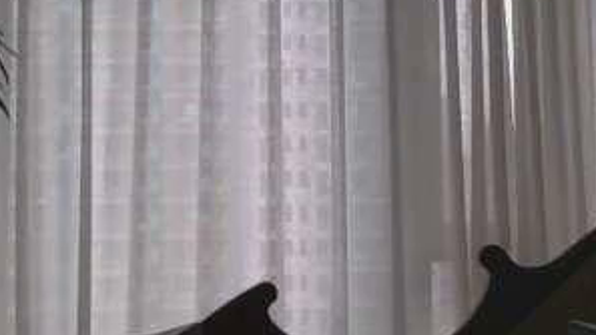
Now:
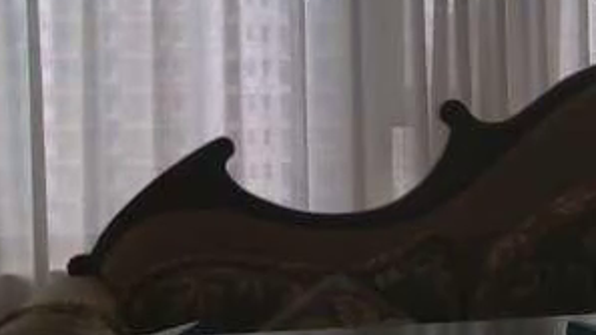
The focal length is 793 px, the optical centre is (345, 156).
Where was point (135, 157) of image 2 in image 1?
[177, 302]
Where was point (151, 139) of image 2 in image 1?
[193, 284]
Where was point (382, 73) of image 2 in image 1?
[421, 211]
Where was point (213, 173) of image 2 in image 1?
[256, 317]
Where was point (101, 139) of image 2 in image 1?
[146, 276]
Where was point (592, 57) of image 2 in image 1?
out of view
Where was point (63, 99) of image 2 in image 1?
[111, 237]
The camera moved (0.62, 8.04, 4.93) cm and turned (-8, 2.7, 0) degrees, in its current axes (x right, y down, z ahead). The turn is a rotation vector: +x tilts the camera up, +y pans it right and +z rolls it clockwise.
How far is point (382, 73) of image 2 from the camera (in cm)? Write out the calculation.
In image 1: (421, 211)
Lens distortion: small
With the camera's turn undone = (421, 211) rotated by (8, -2.7, 0) degrees = (383, 100)
Disparity in y = 100 − 73 = 27 px
Pixels from centre = 100 − 156 = -56 px
Depth = (focal length × move down − pixels from centre × move ahead) / disparity = (793 × 8.04 − (-56) × 4.93) / 27 = (6375.72 − (-276.08)) / 27 = 6651.8 / 27 = 246.4 cm
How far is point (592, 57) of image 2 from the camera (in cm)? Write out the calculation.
In image 1: out of view, so can't triangulate
Depth by eye ≈ 250.4 cm
